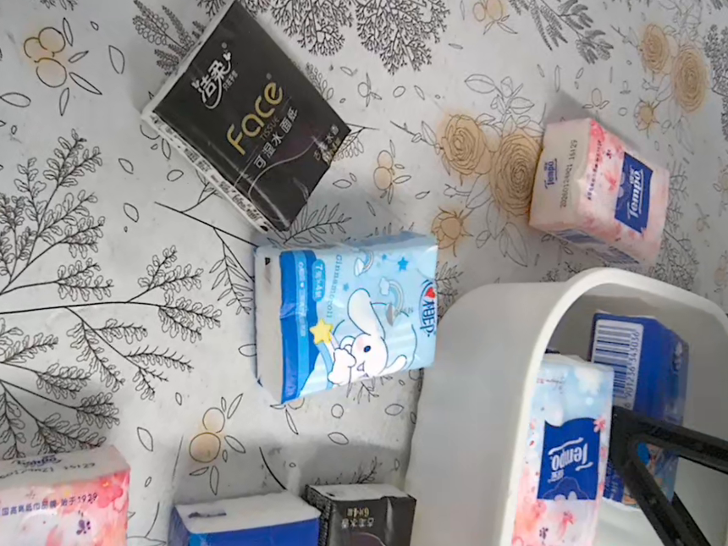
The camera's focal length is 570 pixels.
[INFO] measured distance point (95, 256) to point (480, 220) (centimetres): 19
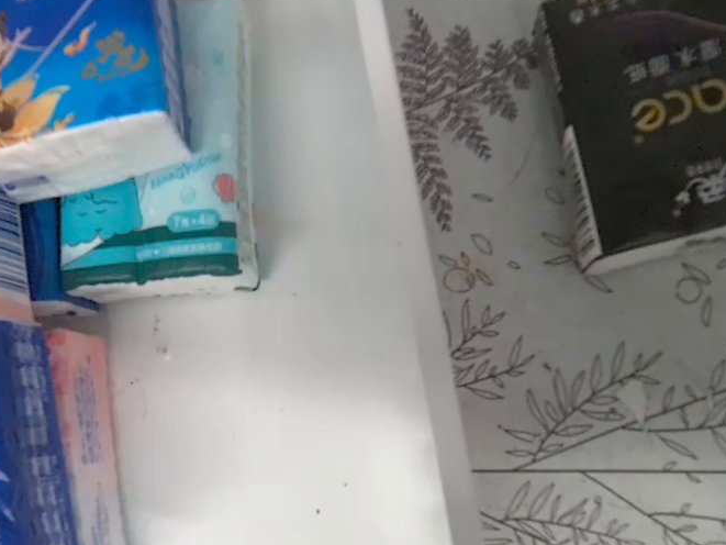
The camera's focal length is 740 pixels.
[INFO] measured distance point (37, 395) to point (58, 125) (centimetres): 6
